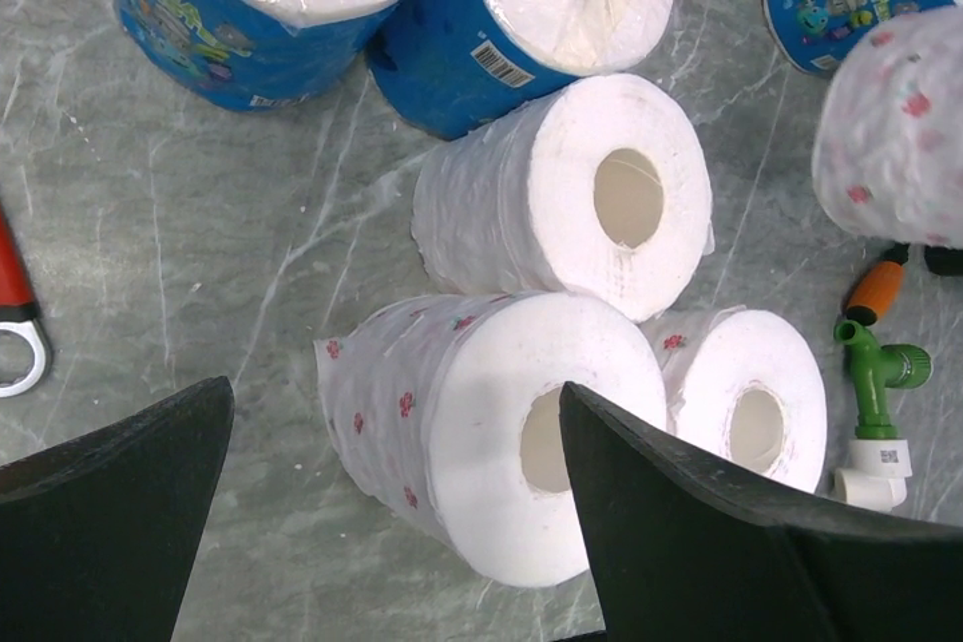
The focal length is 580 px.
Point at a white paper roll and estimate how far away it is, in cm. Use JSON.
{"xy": [562, 199], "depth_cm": 22.2}
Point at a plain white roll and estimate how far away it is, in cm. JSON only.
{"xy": [582, 36], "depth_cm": 22.3}
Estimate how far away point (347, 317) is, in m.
0.293
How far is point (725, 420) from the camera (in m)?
0.248
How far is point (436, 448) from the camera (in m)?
0.188
